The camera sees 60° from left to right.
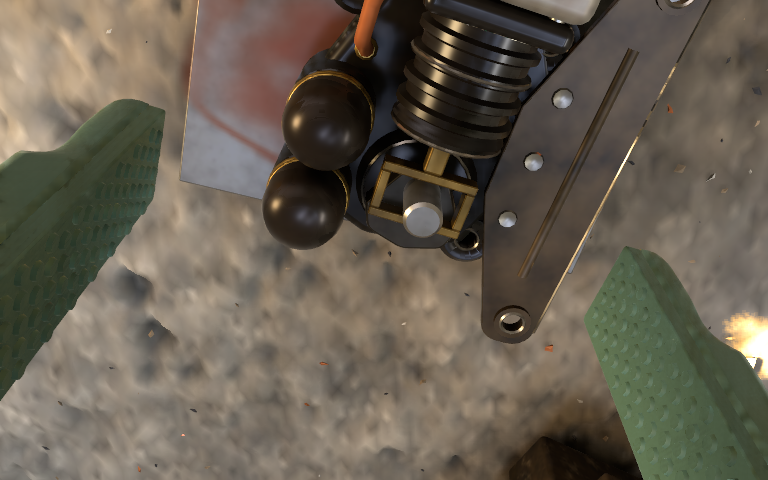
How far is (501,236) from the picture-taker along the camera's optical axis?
22.8 cm

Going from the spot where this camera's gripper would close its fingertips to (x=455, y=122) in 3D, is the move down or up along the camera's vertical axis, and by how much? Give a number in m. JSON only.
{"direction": "up", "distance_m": 0.027}

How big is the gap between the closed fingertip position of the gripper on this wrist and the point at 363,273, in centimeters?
14.4

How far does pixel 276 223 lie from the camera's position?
19.7 cm

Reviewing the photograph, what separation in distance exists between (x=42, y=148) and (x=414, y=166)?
157 mm

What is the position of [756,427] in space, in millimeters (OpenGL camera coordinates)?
(56, -28, -100)

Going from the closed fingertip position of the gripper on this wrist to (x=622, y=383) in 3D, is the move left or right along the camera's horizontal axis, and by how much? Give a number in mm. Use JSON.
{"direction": "right", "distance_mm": 46}

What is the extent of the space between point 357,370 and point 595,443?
128 mm

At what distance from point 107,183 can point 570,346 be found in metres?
0.24

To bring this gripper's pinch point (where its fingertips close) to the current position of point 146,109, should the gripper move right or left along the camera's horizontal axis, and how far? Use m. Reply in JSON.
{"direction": "left", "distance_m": 0.049}

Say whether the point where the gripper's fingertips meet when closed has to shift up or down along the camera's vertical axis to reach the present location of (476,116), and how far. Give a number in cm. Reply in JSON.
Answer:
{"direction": "up", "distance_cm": 2.9}

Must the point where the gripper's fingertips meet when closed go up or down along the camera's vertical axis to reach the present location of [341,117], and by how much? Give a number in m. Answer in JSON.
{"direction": "up", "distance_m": 0.029}

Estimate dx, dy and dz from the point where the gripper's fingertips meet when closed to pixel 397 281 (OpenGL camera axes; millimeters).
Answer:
(5, -22, -146)

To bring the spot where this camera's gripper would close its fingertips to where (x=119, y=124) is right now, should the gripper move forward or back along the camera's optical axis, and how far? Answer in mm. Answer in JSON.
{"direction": "back", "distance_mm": 25}

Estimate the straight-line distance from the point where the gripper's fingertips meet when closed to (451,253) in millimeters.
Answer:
94

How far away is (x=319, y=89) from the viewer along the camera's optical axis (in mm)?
181

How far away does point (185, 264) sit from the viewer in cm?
28.7

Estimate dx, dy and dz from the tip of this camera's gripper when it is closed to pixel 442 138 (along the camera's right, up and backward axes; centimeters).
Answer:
(1.4, 2.3, -3.2)

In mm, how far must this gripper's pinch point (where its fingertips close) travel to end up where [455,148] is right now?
43

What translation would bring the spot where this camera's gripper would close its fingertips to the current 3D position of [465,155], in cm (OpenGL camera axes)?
(2.1, 1.9, -3.4)
